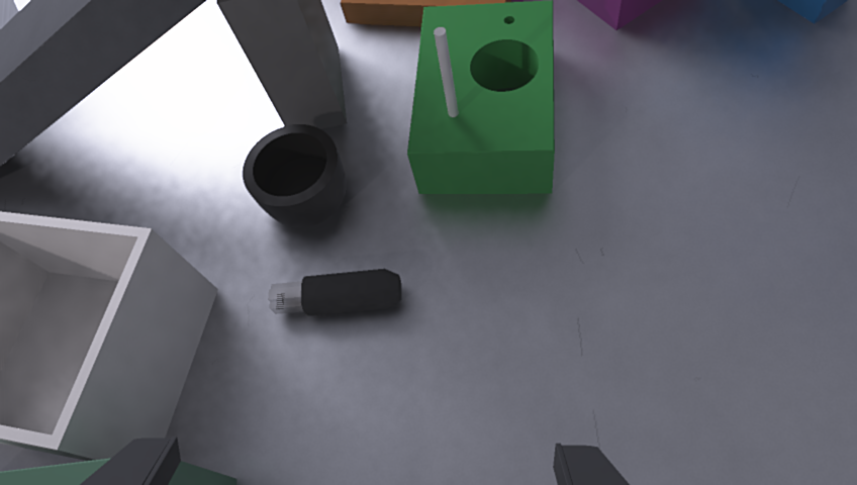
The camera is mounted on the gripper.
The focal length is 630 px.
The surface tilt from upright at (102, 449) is 0 deg.
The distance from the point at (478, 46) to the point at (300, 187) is 10.7 centimeters.
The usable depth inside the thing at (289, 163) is 1.8 centimeters.
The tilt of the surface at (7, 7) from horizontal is 90 deg.
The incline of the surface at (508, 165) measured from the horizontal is 90 deg.
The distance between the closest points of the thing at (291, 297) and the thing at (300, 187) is 2.9 centimeters.
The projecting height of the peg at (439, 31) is 4.8 centimeters.
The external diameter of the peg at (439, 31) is 0.4 centimeters.
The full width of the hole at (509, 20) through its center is 0.5 centimeters.
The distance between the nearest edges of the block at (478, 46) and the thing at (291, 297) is 4.5 centimeters.
